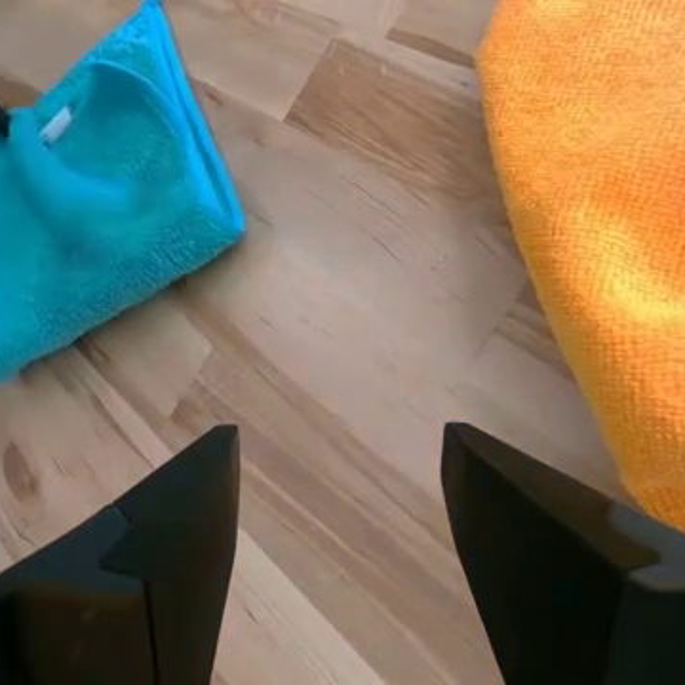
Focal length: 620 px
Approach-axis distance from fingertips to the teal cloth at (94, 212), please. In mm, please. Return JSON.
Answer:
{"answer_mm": 157}
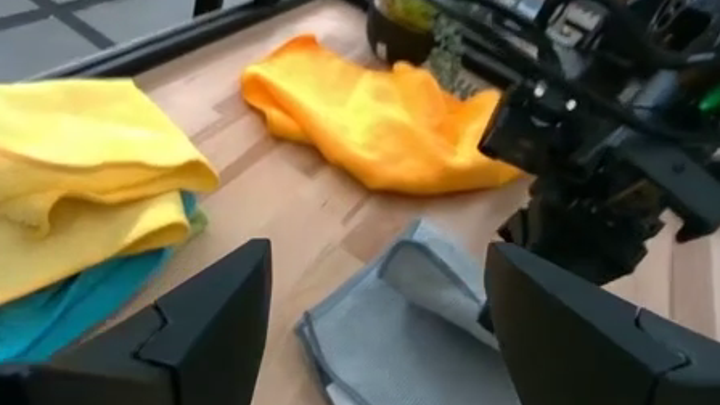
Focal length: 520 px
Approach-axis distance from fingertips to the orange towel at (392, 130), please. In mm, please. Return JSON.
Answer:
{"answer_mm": 365}
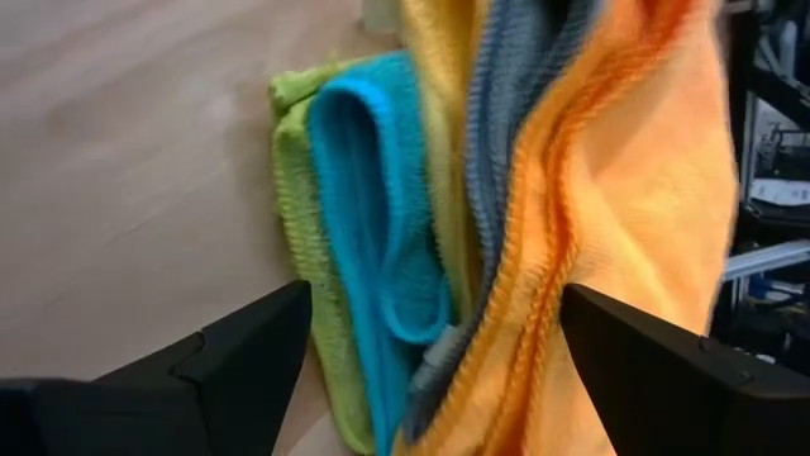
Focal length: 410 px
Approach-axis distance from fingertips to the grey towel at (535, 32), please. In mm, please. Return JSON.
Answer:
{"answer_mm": 23}
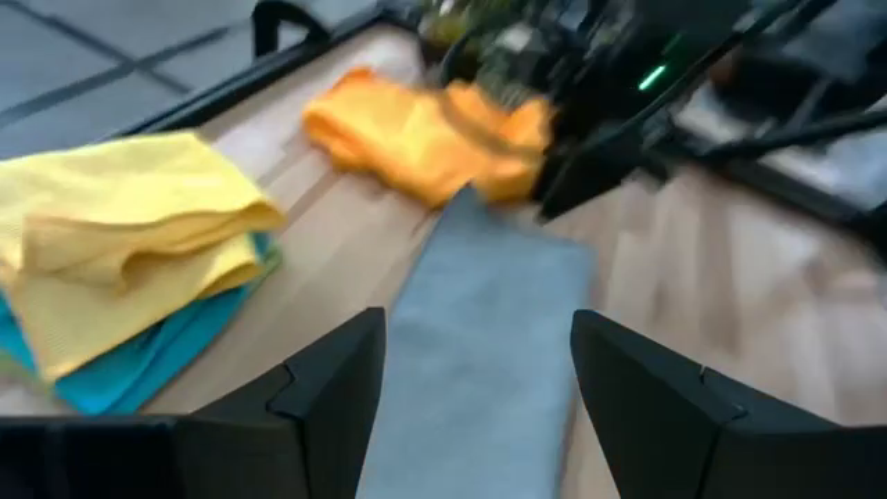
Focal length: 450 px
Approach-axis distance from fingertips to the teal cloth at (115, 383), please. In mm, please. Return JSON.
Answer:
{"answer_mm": 104}
